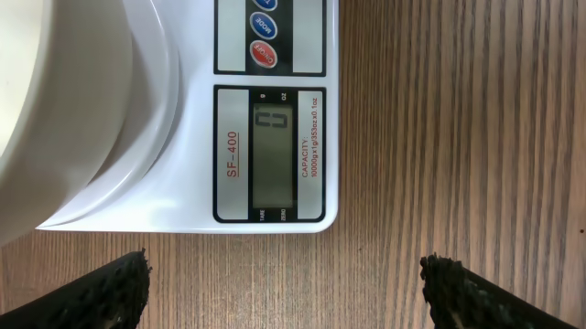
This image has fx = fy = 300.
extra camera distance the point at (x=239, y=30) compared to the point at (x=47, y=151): 0.072 meters
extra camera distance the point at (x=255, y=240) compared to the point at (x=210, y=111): 0.022 meters
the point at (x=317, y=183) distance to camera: 0.149 meters
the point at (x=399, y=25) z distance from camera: 0.163 meters
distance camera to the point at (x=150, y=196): 0.146 meters
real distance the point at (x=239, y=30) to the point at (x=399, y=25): 0.087 meters
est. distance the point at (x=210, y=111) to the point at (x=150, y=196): 0.051 meters
